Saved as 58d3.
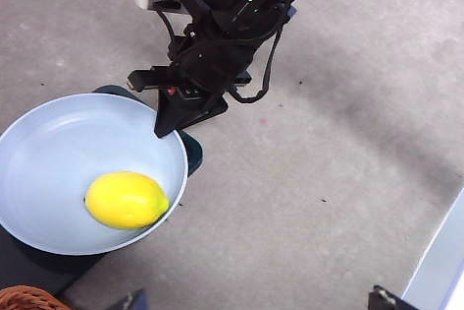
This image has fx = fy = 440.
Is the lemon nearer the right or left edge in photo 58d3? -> left
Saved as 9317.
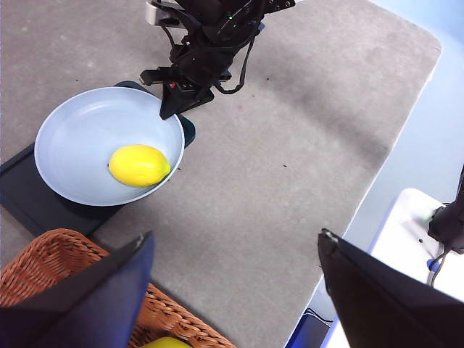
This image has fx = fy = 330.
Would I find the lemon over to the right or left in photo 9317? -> left
